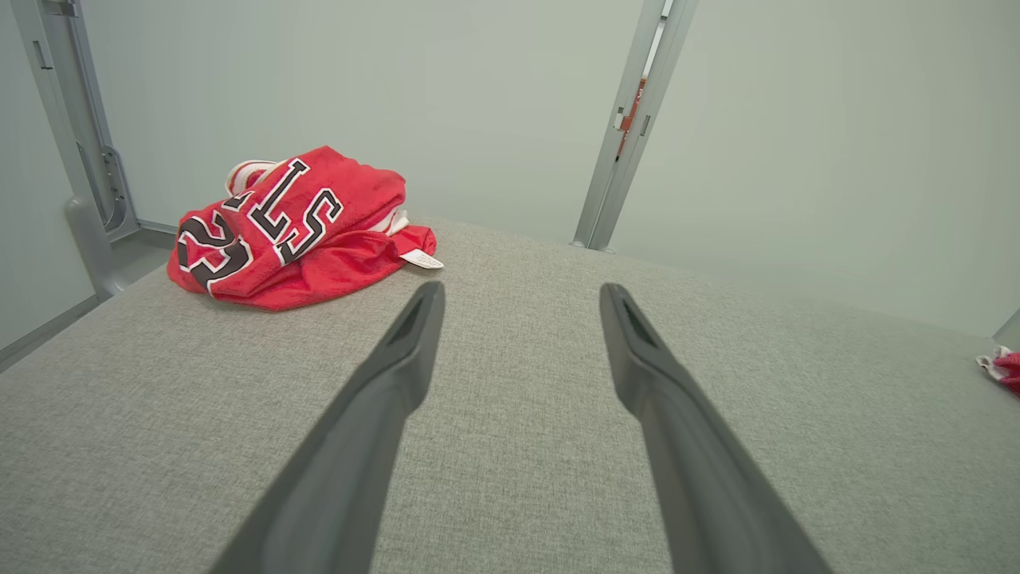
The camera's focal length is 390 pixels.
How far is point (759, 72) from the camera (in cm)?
62.2
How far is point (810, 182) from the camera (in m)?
0.699
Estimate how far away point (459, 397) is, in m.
0.239
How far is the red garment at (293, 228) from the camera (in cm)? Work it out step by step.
Real size ≈ 10.9 cm
Opposite edges: (277, 164), (313, 303)
Apparent size = √((313 - 277)² + (303 - 164)²) = 144 px
Distance from the camera = focal length × real size / apparent size = 390 × 10.9 / 144 = 29.5 cm
